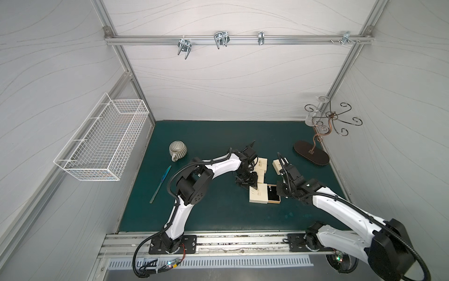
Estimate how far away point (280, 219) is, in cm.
82.7
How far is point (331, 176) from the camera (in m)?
0.989
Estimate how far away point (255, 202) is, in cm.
87.5
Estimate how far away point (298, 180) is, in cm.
65.4
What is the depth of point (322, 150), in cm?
108.4
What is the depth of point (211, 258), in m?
0.717
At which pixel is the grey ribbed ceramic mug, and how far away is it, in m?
(178, 148), 1.074 m
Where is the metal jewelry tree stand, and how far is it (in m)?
(325, 117), 0.824 m
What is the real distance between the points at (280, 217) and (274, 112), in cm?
69.6
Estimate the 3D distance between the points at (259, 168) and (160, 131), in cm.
72.5
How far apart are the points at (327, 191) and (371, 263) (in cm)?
19.6
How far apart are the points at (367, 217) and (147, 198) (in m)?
0.902
